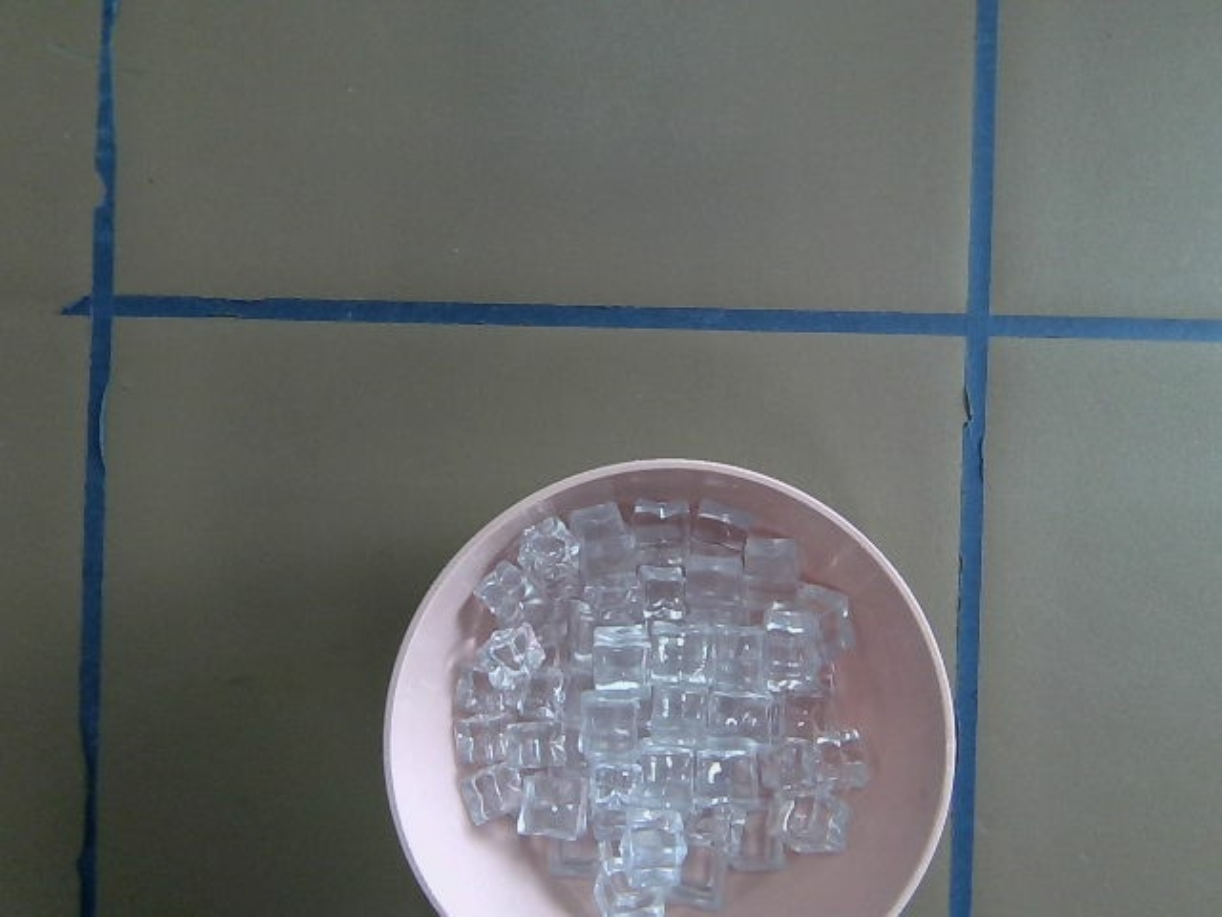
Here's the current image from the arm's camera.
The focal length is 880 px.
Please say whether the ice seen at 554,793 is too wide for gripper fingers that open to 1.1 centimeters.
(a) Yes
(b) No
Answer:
a
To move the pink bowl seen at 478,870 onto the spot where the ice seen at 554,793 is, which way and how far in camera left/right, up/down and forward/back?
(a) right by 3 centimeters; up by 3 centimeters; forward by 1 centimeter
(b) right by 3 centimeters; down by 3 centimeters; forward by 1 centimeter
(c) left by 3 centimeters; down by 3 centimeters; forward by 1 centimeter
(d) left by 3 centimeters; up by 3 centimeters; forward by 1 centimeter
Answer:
a
